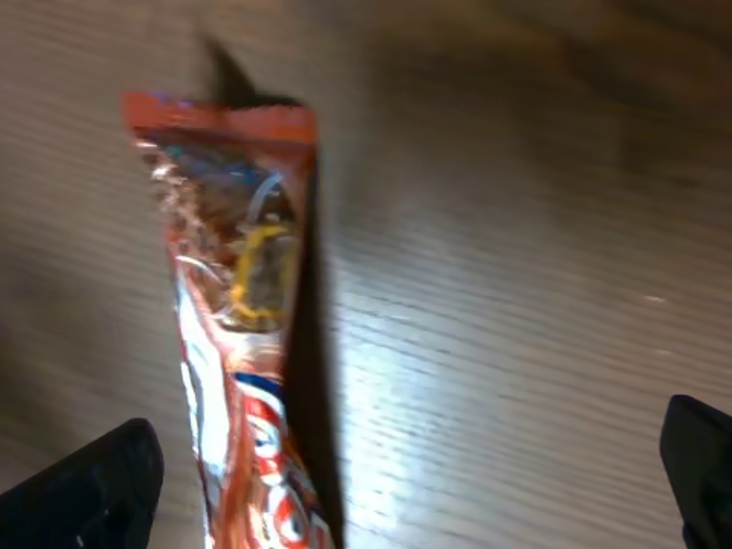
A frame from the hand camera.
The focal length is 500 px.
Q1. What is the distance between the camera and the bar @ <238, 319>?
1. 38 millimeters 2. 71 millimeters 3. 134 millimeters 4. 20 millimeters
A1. 3.

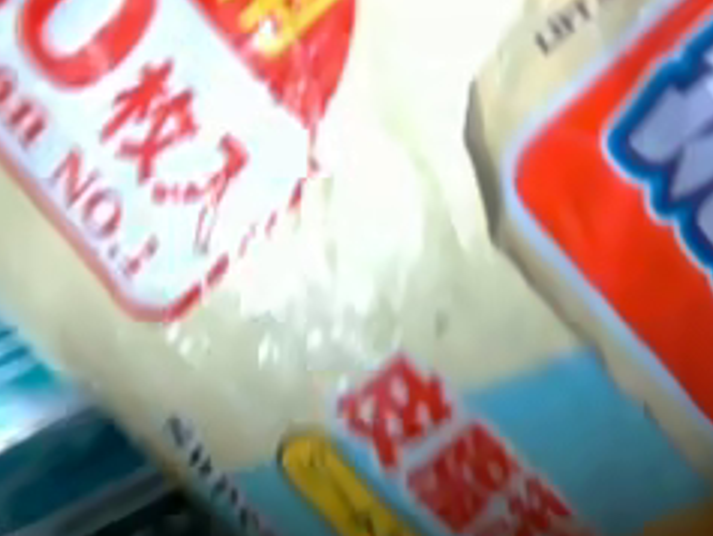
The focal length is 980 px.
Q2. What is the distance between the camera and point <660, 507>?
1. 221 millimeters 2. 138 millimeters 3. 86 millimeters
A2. 3.

